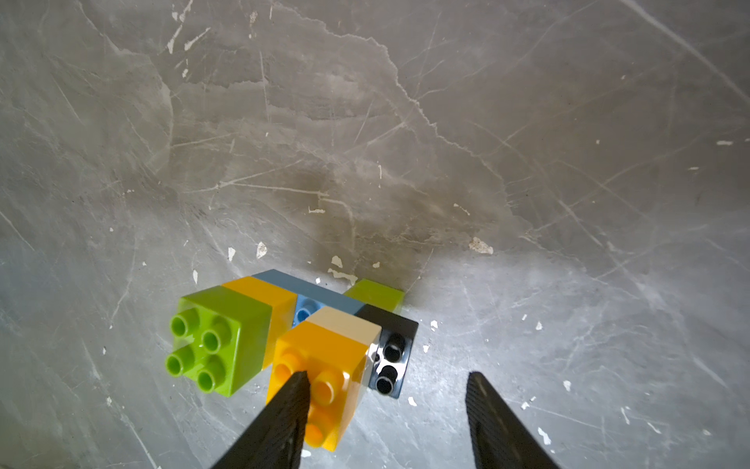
**Which lies nearer to the arm's fingertips, the lime green brick at column 219, row 341 or the yellow brick at column 325, row 357?**
The yellow brick.

**Would you say the white brick at column 345, row 325 is left or right of the gripper?**
Left.

**Robot, how far up or down in your own frame do you need to shift to line up with the white brick at column 345, row 325? I need it in mm. No need to be exact.**
Up: 3mm.

**What forward distance along the approach axis separates the fingertips from the black brick at column 391, row 337? I need it in mm. No need to be exact.**
Approximately 31mm.

**Measure the sideways offset of the black brick at column 391, row 337 from the jaws. I need it in mm. No need to be exact.**
Right: 2mm.

